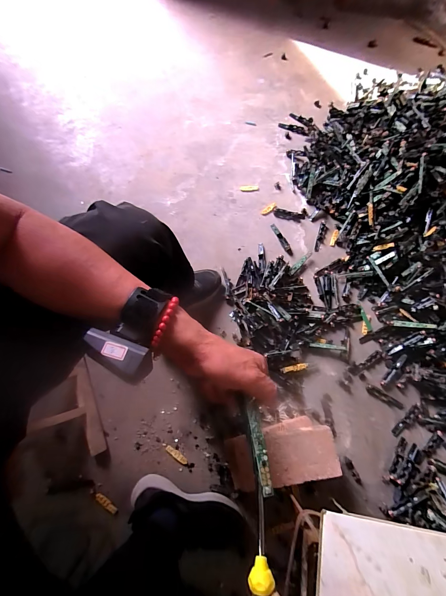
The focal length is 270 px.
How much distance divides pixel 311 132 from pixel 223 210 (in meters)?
0.423

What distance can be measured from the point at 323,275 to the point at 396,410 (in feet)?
1.318

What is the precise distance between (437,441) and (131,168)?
1183mm

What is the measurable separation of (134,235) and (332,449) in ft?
1.986

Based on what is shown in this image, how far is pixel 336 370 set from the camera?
2.423 feet

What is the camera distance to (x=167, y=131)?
994 millimetres

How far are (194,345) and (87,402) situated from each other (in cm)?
55.1

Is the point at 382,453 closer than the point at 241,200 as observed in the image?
Yes

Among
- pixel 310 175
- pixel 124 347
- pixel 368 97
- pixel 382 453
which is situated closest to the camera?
pixel 124 347

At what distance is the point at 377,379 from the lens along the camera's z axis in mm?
733

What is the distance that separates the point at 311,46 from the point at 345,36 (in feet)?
0.455

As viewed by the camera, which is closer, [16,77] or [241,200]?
[241,200]

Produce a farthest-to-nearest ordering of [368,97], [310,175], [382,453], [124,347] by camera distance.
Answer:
[368,97] > [310,175] > [382,453] > [124,347]

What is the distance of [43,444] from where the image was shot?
663 millimetres

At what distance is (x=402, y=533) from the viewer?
0.872 ft

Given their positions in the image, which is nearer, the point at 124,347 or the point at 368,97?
the point at 124,347

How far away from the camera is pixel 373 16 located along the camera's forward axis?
105.0 centimetres

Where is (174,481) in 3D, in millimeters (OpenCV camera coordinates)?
(-116, 440, 655)

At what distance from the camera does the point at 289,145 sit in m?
0.951

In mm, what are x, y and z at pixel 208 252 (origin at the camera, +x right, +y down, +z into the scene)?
(-43, -139, 844)

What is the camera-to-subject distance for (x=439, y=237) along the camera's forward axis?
0.733 m

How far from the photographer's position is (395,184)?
30.41 inches

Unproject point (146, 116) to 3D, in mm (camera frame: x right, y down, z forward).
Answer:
(-290, -688, 1040)
